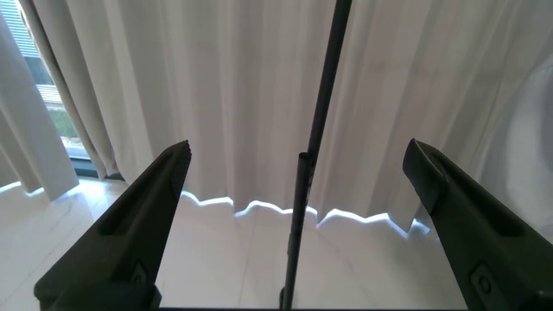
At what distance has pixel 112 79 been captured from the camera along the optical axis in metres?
1.127

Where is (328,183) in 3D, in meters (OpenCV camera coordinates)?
(0.248, 0.125, 1.286)

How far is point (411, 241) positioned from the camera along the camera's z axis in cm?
131.6

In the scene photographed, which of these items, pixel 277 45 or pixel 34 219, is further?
pixel 34 219

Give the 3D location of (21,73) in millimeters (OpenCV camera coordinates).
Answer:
(-1067, -348, 1166)

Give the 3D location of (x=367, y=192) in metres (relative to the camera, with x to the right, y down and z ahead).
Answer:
(0.441, 0.170, 1.328)

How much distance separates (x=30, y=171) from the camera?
135.3 centimetres

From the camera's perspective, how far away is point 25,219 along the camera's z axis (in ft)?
4.093

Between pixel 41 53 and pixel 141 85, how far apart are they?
37.3 centimetres

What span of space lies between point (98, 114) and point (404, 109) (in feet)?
4.283

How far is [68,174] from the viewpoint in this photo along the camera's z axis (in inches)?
55.11

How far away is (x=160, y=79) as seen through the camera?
110.7cm

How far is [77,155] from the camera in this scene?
1.438 metres

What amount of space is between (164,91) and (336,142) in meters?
0.735

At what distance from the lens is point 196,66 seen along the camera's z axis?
1.056 metres

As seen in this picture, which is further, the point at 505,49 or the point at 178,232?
the point at 178,232

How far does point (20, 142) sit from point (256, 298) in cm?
124.1

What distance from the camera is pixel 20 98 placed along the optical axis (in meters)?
1.185

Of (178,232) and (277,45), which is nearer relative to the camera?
(277,45)

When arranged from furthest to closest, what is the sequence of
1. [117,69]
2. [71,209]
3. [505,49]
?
[71,209], [117,69], [505,49]

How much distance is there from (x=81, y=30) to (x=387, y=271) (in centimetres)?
151.8

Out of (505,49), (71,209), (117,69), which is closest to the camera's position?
(505,49)

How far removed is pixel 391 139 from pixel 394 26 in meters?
0.440
